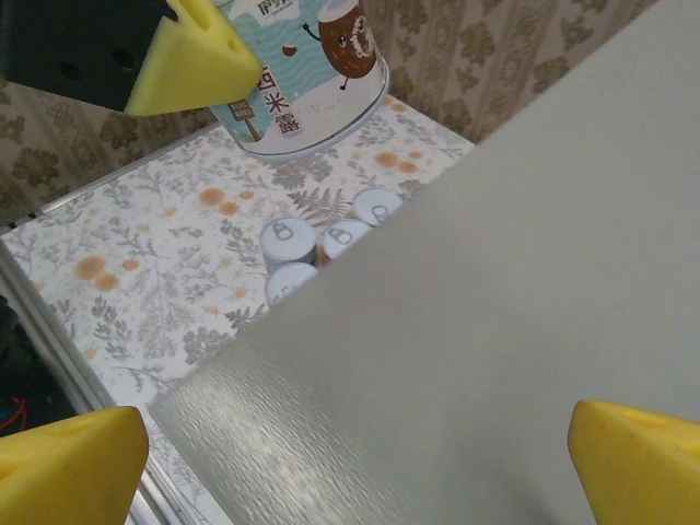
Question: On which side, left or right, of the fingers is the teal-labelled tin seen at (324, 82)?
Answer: Left!

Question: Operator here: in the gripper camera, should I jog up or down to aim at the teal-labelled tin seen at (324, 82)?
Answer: Looks like up.

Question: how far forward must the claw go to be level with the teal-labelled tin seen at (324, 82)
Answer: Still 8.9 cm.

